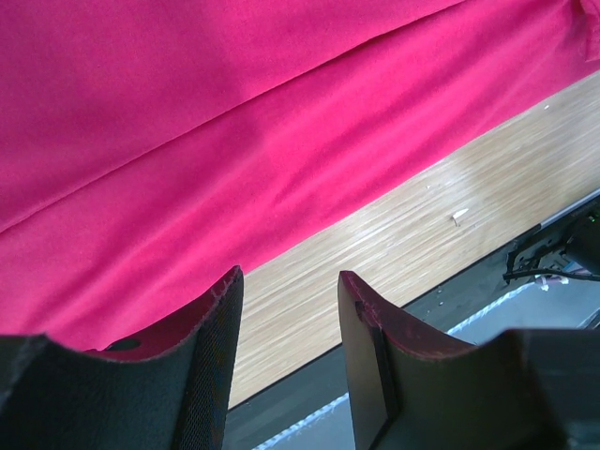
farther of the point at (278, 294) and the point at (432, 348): The point at (278, 294).
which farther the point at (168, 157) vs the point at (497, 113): The point at (497, 113).
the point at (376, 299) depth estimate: 10.6 cm.
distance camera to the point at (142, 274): 21.6 cm.
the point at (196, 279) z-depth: 23.5 cm.
